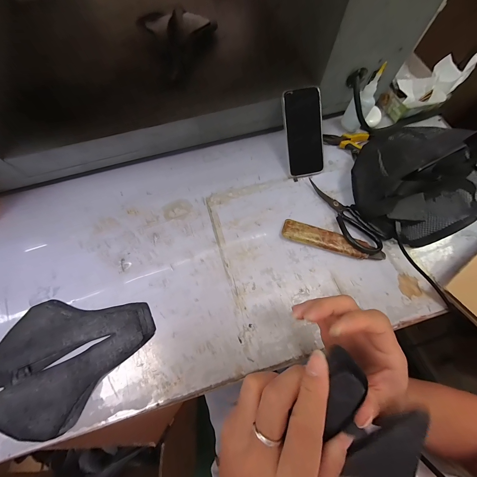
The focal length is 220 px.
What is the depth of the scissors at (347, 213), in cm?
42.4
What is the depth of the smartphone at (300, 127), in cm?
44.2
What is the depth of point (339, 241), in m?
0.401
